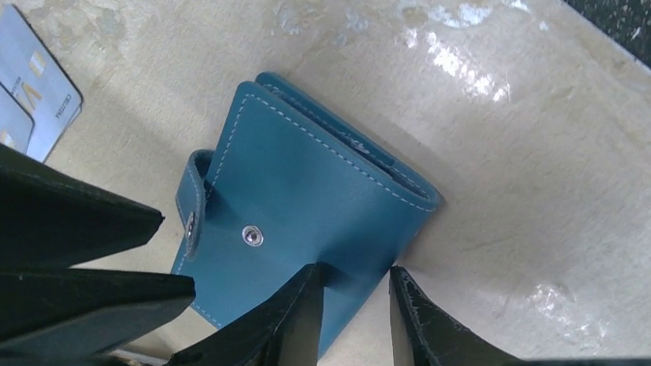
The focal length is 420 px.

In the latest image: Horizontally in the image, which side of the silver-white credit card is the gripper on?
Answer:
right
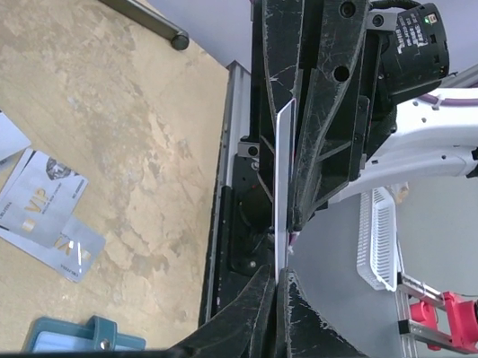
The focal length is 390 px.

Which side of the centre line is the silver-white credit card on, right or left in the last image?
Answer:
left
